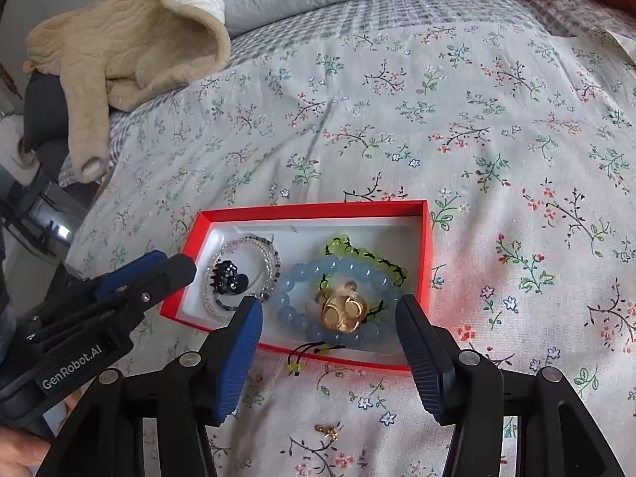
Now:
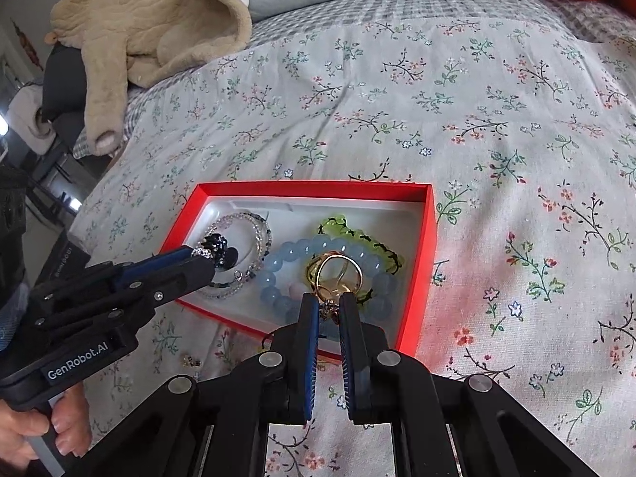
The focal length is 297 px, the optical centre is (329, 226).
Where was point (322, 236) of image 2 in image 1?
[330, 256]
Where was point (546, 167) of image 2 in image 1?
[529, 168]
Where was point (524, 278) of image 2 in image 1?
[516, 274]
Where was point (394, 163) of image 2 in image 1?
[386, 177]
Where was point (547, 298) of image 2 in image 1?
[538, 290]
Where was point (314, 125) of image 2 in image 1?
[303, 143]
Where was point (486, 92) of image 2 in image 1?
[467, 98]
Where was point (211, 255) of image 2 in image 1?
[223, 280]
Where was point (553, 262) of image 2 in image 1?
[541, 257]
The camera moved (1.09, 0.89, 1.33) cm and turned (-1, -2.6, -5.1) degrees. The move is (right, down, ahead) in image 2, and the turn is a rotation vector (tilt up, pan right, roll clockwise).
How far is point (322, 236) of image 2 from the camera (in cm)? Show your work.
In image 1: (330, 256)
Lens distortion: small
Corrected for the turn = (330, 256) rotated by (1, 2.6, 5.1) degrees = (341, 251)
Shift in x = 341 - 322 = 19 px
Pixels from centre = 341 - 329 = 12 px
Depth = (focal length * move right - pixels from centre * move ahead) / shift = (297 * 1.09 - 12 * 1.33) / 19 = (323.73 - 15.96) / 19 = 307.77 / 19 = 16.2 cm
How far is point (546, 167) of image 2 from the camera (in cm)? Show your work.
In image 1: (529, 168)
Lens distortion: too large to triangulate
Depth ≈ 17.8 cm
